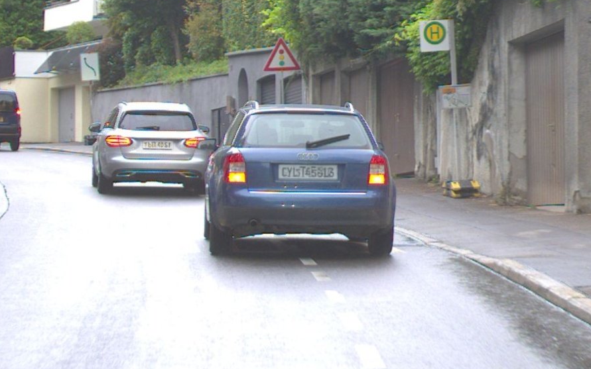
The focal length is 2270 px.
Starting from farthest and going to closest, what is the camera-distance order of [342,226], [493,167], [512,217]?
[493,167], [512,217], [342,226]

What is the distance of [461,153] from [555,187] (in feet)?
21.6

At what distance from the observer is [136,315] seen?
50.6 feet

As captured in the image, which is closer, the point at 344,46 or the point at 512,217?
the point at 512,217

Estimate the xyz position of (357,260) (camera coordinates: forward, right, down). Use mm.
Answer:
(20540, 556, 678)

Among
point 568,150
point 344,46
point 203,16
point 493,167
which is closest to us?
point 568,150

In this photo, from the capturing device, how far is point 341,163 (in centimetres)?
2027

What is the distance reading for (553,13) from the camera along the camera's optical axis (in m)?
30.2

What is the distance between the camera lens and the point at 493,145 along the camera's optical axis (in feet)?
112

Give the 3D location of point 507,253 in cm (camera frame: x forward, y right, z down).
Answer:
(2097, 195, 63)

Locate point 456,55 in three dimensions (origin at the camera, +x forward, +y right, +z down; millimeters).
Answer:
(35029, 2490, -1979)

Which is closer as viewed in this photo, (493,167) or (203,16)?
(493,167)

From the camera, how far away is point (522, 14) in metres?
32.2

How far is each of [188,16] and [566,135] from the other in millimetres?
40233

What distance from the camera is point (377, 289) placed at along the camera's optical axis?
56.7 ft

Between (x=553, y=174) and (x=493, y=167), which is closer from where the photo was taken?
(x=553, y=174)

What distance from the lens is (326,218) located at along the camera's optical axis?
20.4m

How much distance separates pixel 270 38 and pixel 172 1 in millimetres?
9686

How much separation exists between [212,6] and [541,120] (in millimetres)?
34677

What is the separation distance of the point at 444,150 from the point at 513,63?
18.9ft

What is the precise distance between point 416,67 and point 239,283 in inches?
923

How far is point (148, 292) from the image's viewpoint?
1705 centimetres

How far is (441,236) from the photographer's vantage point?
24196 mm
